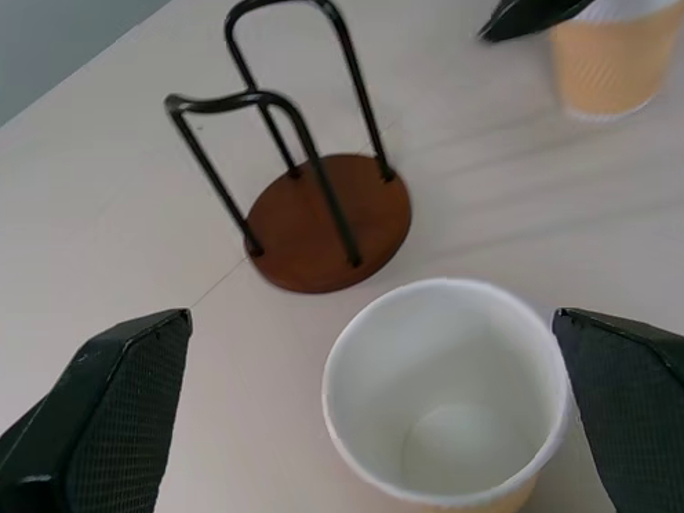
Given the spot at [19, 437] and the spot at [155, 379], return the one farther from the camera.
Answer: the spot at [155, 379]
Given the spot at [476, 102] and the spot at [133, 188], return the one farther from the camera.
Answer: the spot at [133, 188]
Given the spot at [625, 113] and the spot at [459, 355], return the one farther from the camera.
Answer: the spot at [625, 113]
I want to know how far the spot at [353, 159] is from the camera. I need it in cm.
Answer: 36.4 centimetres
From the spot at [19, 437], how far is the spot at [476, 102] in cm?
Answer: 35.7 centimetres
Q: distance between the spot at [459, 355] and the spot at [155, 379] in cm?
Answer: 15.6 centimetres
what is distance between the spot at [353, 159] and the spot at [625, 113]
I need it in cm.
Answer: 16.1 centimetres
